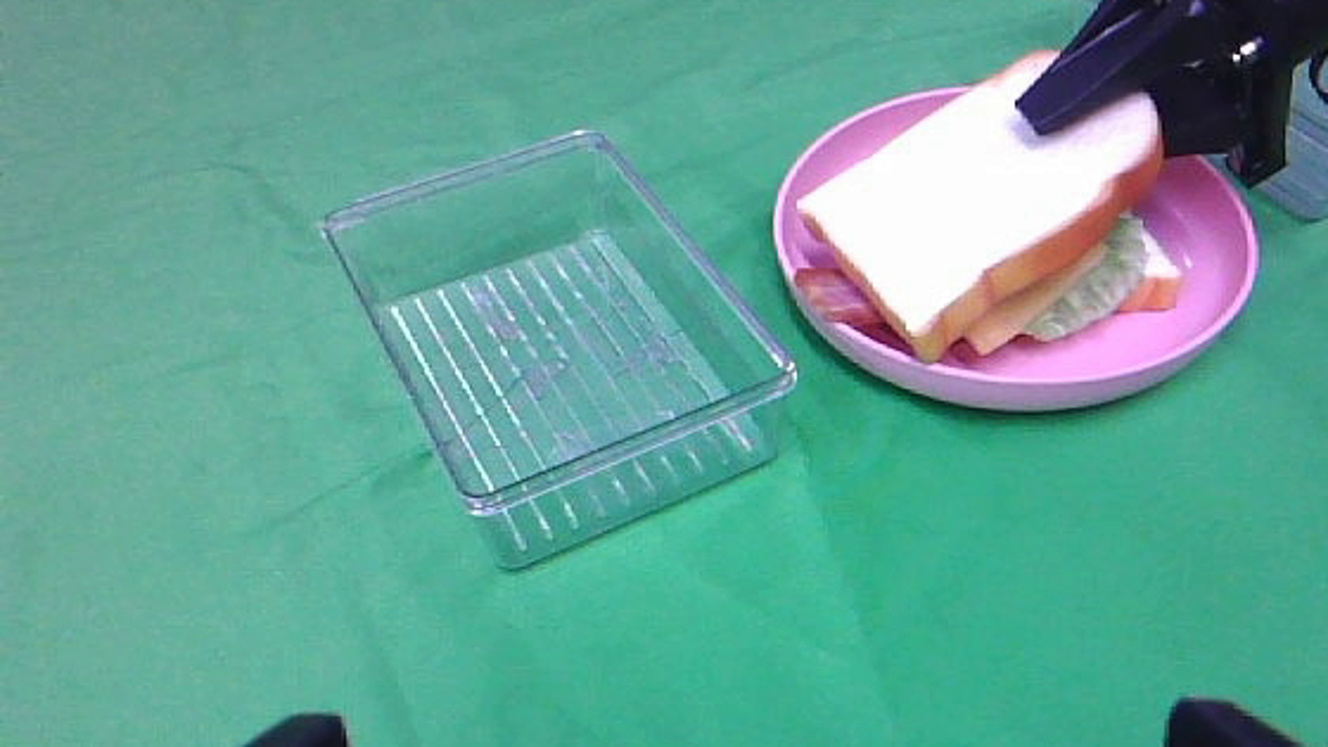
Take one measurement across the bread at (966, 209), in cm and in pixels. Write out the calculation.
Real size ≈ 13.1 cm
Edge pixels: (858, 286), (1129, 95)
Size in the image = √((1129 - 858)² + (286 - 95)²) = 332 px
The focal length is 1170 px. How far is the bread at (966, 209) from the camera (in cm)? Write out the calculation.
Distance = focal length × real size / size in the image = 1170 × 13.1 / 332 = 46.2 cm
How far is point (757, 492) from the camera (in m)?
0.46
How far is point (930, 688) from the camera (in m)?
0.40
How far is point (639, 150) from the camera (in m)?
0.62
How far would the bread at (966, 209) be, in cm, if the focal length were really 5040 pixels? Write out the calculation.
Distance = focal length × real size / size in the image = 5040 × 13.1 / 332 = 198.9 cm
